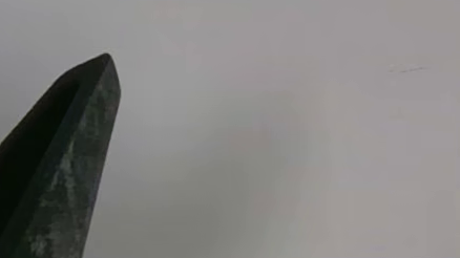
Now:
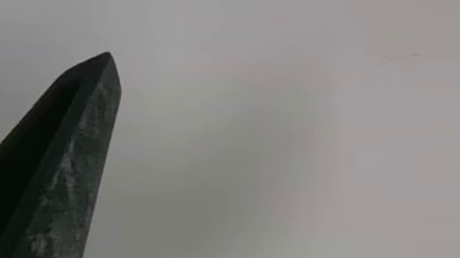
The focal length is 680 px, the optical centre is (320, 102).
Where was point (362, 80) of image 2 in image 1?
[368, 91]
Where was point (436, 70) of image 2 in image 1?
[439, 83]
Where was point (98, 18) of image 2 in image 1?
[104, 27]
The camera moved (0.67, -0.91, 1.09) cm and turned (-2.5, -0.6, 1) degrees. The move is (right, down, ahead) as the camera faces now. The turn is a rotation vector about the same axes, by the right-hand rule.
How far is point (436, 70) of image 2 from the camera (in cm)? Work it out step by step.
Same point in image 1: (439, 83)
Lens distortion: small
With the camera's turn undone = (439, 83) rotated by (2.5, 0.6, -1) degrees = (446, 51)
Shift in y = 51 − 70 = -19 px
Pixels from centre = 51 − 102 = -51 px
Depth = (focal length × move down − pixels from centre × move ahead) / shift = (680 × (-0.91) − (-51) × 1.09) / (-19) = (-618.8 − (-55.59)) / (-19) = -563.21 / (-19) = 29.6 cm
